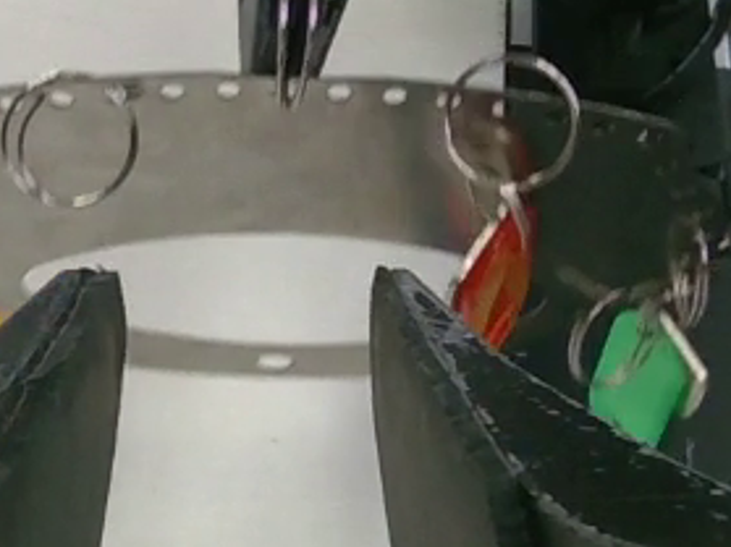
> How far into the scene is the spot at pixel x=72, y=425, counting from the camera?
4.3 inches.
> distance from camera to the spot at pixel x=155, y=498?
14.9 inches.
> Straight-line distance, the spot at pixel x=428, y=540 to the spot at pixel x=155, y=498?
11.5 inches.
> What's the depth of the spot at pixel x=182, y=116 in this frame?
7.5 inches.
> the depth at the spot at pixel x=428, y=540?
4.0 inches.
